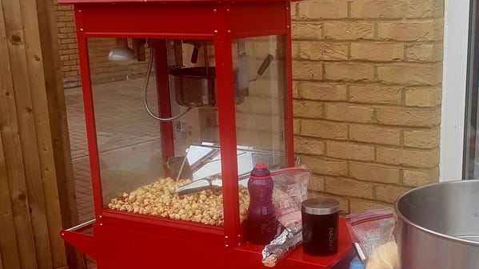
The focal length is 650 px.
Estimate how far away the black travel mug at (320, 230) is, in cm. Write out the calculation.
Opposite edges: (320, 197), (320, 256)
Physical size: about 19.6 cm
Size in the image = 256 - 197 = 59 px
Distance from the camera = focal length * physical size / size in the image = 650 * 19.6 / 59 = 215.9 cm
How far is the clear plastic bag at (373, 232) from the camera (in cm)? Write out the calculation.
Opposite edges: (368, 211), (368, 259)
Physical size: about 17.3 cm
Size in the image = 259 - 211 = 48 px
Distance from the camera = focal length * physical size / size in the image = 650 * 17.3 / 48 = 234.3 cm
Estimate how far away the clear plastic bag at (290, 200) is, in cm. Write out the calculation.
Opposite edges: (288, 167), (292, 225)
Physical size: about 21.3 cm
Size in the image = sqrt((292 - 288)^2 + (225 - 167)^2) = 58 px
Distance from the camera = focal length * physical size / size in the image = 650 * 21.3 / 58 = 238.7 cm
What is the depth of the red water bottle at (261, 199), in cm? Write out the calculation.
Opposite edges: (261, 163), (261, 245)
Physical size: about 27.9 cm
Size in the image = 245 - 163 = 82 px
Distance from the camera = focal length * physical size / size in the image = 650 * 27.9 / 82 = 221.2 cm
